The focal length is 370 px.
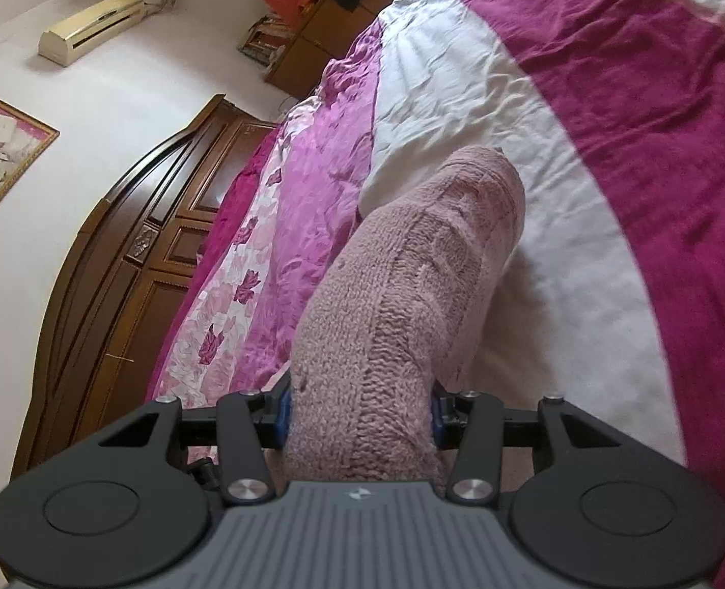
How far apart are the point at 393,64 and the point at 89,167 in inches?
53.03

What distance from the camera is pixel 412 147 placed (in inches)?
18.14

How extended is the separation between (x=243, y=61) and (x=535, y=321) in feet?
8.958

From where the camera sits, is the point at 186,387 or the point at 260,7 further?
the point at 260,7

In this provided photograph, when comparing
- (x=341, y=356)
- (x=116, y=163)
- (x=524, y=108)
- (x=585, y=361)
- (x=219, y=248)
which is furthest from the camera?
(x=116, y=163)

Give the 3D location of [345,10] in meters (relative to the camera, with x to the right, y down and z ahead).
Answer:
(-0.095, -1.652, 1.769)

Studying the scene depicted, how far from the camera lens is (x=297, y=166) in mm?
962

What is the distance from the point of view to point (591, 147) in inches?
9.59

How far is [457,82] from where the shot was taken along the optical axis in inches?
17.83

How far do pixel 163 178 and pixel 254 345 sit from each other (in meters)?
1.147

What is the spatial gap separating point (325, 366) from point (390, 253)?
0.165 feet

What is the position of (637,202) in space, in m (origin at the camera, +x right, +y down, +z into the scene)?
(0.182, -0.060, 0.199)

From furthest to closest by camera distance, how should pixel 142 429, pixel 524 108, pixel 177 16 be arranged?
pixel 177 16, pixel 524 108, pixel 142 429

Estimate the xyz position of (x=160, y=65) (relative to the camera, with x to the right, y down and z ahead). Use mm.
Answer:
(-1203, -1358, 1733)

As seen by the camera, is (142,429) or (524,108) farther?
(524,108)

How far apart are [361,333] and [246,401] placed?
4.0 cm

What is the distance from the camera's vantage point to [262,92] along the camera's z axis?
2.173 m

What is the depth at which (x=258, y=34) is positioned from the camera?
2127 mm

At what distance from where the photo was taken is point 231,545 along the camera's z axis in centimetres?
4.3

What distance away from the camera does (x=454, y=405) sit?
0.333 ft

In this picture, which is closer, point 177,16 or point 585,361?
point 585,361

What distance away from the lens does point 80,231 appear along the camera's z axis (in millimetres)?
1106

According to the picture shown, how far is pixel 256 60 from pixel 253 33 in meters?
0.215
